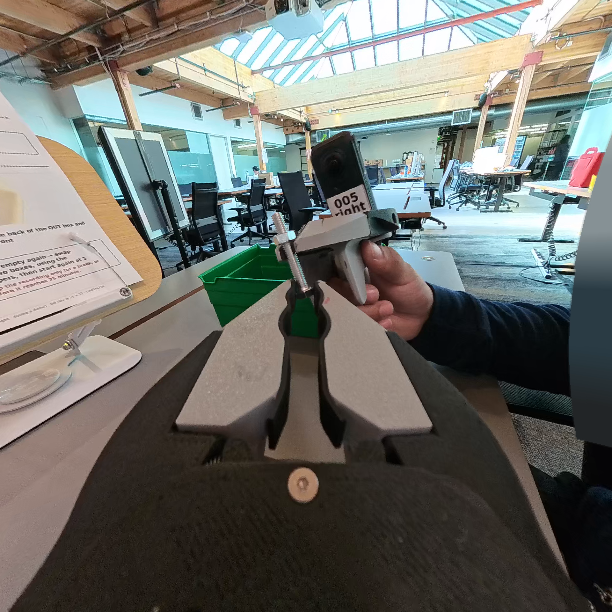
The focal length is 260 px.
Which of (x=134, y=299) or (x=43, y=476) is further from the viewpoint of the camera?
(x=134, y=299)

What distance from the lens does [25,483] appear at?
0.235 m

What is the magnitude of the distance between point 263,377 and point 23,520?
0.296m

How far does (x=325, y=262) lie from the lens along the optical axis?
207 millimetres

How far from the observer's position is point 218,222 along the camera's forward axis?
329.8 centimetres

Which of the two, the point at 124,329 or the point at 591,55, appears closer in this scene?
the point at 124,329

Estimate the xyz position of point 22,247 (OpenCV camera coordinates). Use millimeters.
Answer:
(-304, -63, 275)

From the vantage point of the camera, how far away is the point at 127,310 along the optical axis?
0.553 metres

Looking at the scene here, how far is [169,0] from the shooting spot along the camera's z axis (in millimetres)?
3615

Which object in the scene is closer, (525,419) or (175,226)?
(175,226)

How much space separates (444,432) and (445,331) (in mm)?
234

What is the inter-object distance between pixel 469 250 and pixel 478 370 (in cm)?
348.1

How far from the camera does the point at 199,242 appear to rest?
2.994 meters

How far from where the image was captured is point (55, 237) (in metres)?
0.300

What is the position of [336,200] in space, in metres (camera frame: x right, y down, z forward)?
(0.031, -0.107, 0.259)

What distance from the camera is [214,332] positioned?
9.5cm

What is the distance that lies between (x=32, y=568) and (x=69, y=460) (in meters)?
0.088

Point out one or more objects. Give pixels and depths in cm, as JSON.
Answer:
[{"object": "silver nut", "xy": [287, 236], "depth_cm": 12.7}, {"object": "green bin", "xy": [244, 281], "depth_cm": 38.3}, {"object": "stand", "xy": [143, 249], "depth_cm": 38.0}, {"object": "grey table", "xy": [165, 331], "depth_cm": 46.3}]
